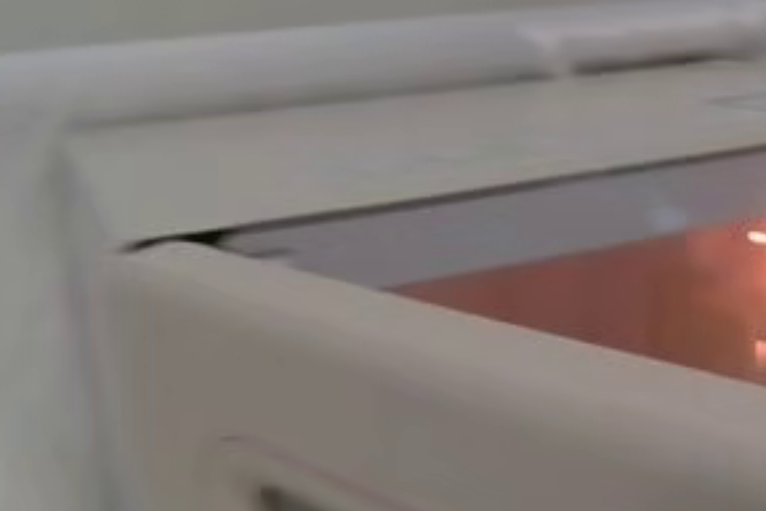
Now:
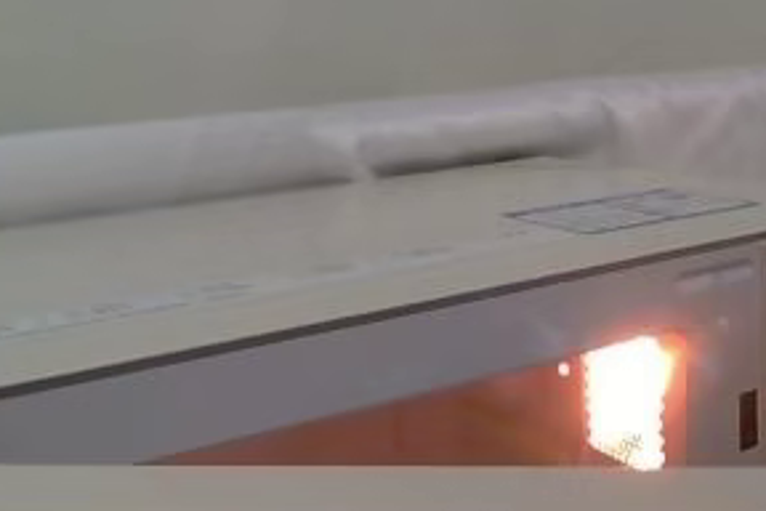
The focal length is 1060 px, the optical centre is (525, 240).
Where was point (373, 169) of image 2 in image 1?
[573, 66]
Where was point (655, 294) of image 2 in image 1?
out of view
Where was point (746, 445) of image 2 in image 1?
out of view
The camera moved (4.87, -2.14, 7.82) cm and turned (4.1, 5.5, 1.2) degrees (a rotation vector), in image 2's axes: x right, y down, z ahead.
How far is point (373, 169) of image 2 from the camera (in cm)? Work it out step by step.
Same point in image 1: (573, 66)
Lens distortion: small
Without the rotation = (573, 66) rotated by (-4.1, -5.5, -1.2) degrees = (468, 143)
Disparity in x = 468 - 373 = 95 px
Pixels from centre = 468 - 525 = -57 px
Depth = (focal length · move right - pixels from centre · move ahead) / disparity = (1060 · 4.87 - (-57) · 7.82) / 95 = (5162.2 - (-445.74)) / 95 = 5607.94 / 95 = 59.0 cm
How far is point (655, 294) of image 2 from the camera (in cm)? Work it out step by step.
Same point in image 1: out of view, so can't triangulate
Depth ≈ 36.3 cm
